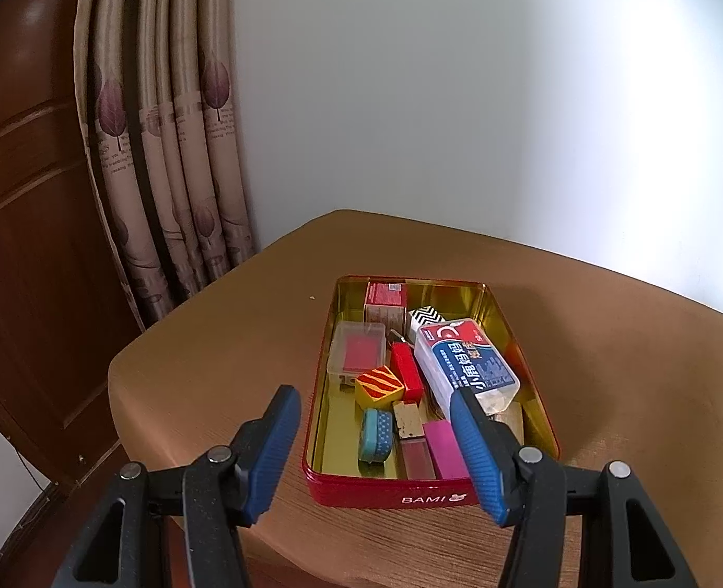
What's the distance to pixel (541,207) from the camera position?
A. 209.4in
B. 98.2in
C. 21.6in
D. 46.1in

C. 21.6in

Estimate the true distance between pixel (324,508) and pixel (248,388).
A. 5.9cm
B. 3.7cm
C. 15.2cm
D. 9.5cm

C. 15.2cm

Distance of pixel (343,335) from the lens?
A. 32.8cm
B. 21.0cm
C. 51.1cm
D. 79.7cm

A. 32.8cm

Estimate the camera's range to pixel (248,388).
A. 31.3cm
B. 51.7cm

A. 31.3cm

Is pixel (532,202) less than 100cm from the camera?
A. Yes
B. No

A. Yes

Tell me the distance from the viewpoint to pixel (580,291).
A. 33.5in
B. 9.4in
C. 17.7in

C. 17.7in

